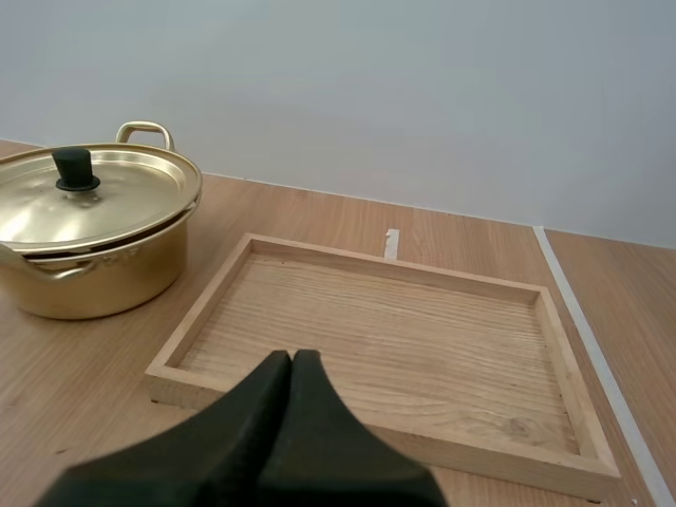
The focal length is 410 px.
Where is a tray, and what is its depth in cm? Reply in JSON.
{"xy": [391, 327], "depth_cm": 30.2}
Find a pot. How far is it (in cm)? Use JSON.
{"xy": [90, 228], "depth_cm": 25.9}
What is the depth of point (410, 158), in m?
0.452
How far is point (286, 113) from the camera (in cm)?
44.6
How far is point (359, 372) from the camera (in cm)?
26.6
